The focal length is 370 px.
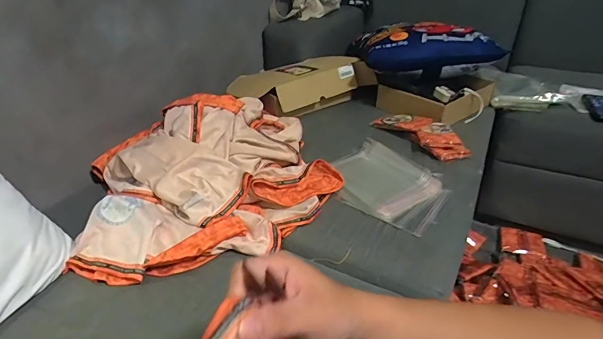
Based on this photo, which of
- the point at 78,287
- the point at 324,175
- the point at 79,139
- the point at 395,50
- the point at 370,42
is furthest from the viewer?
the point at 370,42

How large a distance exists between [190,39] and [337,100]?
1.863ft

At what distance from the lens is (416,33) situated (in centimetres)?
101.3

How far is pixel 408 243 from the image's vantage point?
1.984 feet

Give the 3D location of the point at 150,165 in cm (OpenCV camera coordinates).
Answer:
(-28.3, -0.7, 69.5)

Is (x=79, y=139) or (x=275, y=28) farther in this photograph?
(x=275, y=28)

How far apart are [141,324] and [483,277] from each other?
846 mm

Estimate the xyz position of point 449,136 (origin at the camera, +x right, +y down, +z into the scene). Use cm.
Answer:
(32.8, -7.3, 82.7)

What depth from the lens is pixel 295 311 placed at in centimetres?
26.6

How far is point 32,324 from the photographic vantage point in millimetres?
488

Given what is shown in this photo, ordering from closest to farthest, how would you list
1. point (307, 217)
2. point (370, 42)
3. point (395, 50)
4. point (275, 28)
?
point (307, 217) → point (395, 50) → point (370, 42) → point (275, 28)

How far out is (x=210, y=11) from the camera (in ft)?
4.051

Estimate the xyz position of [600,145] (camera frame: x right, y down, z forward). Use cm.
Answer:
(75.2, -6.1, 93.5)

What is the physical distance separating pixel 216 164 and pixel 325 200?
0.702 feet

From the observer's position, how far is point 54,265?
0.543 metres

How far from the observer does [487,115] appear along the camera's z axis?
41.19 inches

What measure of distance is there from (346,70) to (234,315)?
92.9 centimetres

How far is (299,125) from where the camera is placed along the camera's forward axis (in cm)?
89.5

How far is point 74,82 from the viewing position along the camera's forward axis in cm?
80.2

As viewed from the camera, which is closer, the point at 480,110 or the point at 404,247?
the point at 404,247

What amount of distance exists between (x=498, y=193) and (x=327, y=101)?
0.592m

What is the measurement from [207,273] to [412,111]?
71.1cm

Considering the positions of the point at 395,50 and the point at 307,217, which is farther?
the point at 395,50
